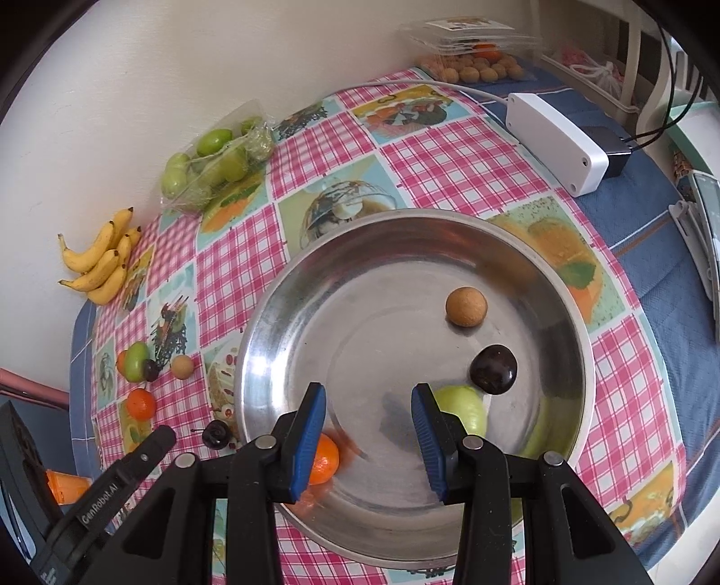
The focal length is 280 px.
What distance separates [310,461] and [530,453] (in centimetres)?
13.8

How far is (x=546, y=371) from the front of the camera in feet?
0.484

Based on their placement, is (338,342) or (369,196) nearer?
(338,342)

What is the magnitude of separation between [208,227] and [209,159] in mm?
92

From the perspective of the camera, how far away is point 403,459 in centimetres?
16.7

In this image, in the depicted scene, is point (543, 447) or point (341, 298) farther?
point (341, 298)

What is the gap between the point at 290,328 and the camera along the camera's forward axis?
209 millimetres

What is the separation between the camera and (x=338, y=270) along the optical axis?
0.208m

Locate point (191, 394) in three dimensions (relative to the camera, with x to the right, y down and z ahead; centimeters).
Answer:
(-18.2, 8.1, 24.0)

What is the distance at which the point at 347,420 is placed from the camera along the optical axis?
18.7 centimetres

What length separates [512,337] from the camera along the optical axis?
0.165 metres

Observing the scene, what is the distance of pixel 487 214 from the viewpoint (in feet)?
0.650

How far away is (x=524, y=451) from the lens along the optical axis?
0.141 meters

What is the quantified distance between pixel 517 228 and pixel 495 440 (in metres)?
0.158

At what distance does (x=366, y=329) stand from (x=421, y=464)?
4.06 inches

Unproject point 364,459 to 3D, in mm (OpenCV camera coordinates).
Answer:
(0, 99, 174)

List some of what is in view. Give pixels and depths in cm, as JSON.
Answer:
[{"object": "white adapter box", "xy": [558, 135], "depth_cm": 15.3}, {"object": "steel plate", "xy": [531, 252], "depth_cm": 14.6}, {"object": "tangerine", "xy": [325, 459], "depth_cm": 15.8}, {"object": "dark plum", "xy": [493, 369], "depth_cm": 14.6}, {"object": "green fruit", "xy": [464, 407], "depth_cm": 13.6}, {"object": "tan round fruit", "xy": [466, 306], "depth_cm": 16.3}]
